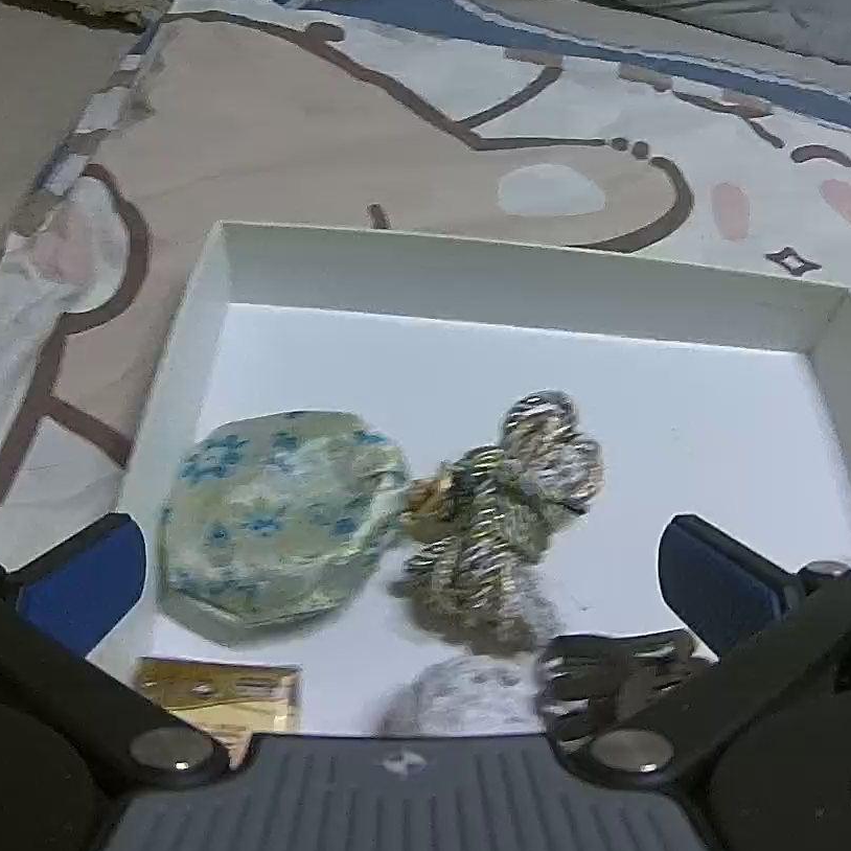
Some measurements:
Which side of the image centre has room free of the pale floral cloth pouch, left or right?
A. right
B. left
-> A
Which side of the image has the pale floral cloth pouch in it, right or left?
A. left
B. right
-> A
